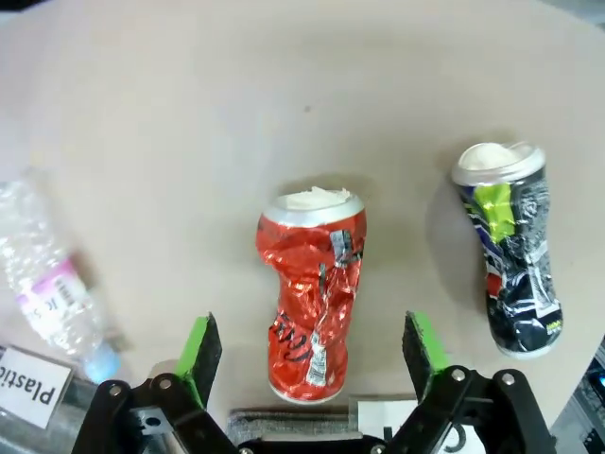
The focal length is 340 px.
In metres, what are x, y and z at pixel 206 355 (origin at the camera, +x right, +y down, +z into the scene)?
(-0.036, 0.045, 0.118)

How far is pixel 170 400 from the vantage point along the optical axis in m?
0.087

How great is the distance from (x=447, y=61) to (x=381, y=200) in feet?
0.307

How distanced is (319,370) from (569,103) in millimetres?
239

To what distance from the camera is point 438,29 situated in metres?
0.162

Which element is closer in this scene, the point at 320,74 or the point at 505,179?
the point at 505,179

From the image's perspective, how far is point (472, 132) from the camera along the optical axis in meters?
0.183

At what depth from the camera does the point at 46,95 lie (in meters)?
0.184

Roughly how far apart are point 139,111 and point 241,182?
8.1 centimetres

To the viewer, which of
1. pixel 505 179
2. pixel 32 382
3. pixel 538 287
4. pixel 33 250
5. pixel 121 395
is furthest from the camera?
pixel 32 382

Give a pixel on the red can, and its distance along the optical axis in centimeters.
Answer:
[314,303], 18.1 centimeters

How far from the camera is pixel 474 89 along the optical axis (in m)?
0.173

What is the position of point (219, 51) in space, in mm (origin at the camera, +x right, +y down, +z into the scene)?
(-48, -105, 174)

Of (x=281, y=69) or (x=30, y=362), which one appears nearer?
(x=281, y=69)

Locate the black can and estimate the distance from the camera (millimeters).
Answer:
[506,250], 163 millimeters

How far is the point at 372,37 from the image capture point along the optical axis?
16.7 centimetres

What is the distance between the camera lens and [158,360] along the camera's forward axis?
0.259m

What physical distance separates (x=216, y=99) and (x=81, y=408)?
306 mm

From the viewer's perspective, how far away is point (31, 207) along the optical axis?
21.5 cm
